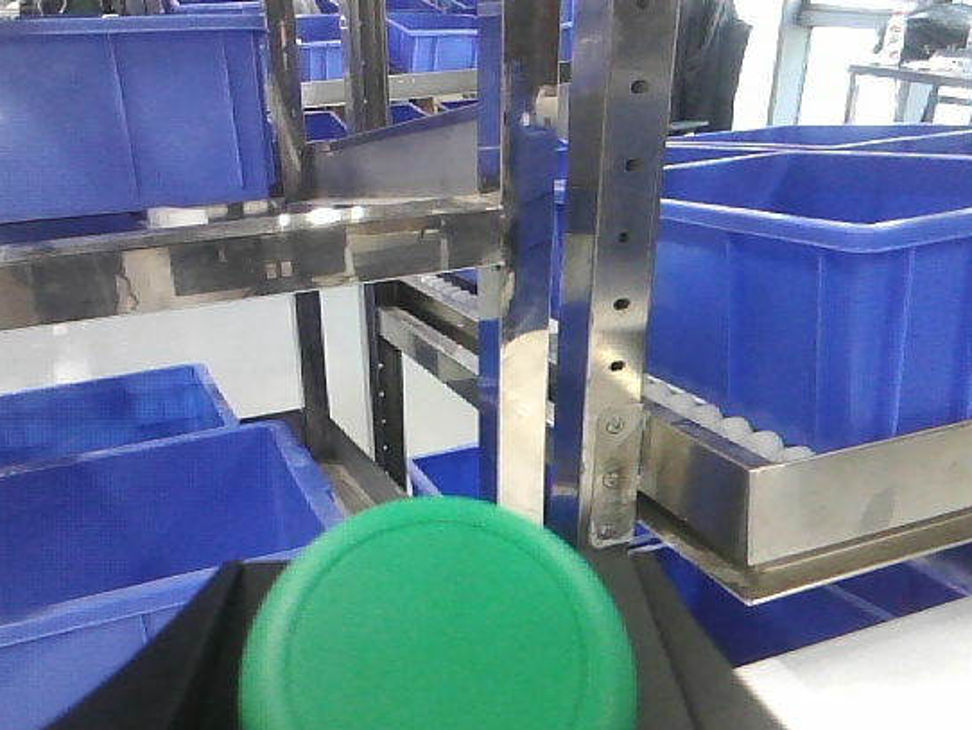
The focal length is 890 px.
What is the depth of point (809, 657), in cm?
66.5
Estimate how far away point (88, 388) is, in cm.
124.4
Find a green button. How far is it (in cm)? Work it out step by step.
Location: (440, 691)
Endpoints: (243, 678), (633, 678)
Span in pixels = 633 − 243 = 390 px
Real span ≈ 3.5 cm
Depth = focal length × real span / span in pixels = 890 × 3.5 / 390 = 8.0 cm
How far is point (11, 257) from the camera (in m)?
0.462
